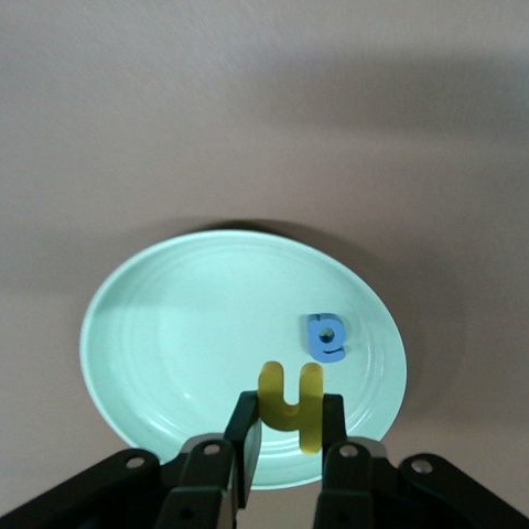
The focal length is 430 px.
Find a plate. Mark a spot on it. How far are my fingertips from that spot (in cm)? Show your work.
Where the fingertips would meet: at (290, 430), depth ≈ 16.4 cm
Plate: at (183, 327), depth ≈ 27.4 cm
Ahead = object depth - fingertip depth = 27.4 - 16.4 = 11.0 cm
Right of the fingertips ≈ -7.6 cm
Down from the fingertips ≈ -2.5 cm
Straight-line distance = √(ahead² + right² + down²) = √(11.0² + (-7.6)² + (-2.5)²) = 13.6 cm
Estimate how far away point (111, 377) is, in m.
0.276
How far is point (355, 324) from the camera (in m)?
0.267
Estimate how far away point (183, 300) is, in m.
0.265
